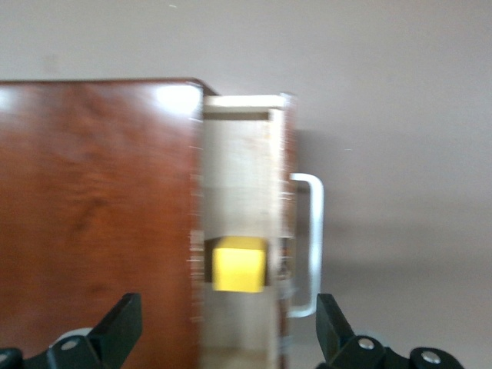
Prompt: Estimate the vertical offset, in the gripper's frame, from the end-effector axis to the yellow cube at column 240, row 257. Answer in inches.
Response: 1.0in down

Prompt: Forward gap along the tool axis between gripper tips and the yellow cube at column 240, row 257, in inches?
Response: 5.9in

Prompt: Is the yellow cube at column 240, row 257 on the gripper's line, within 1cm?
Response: no

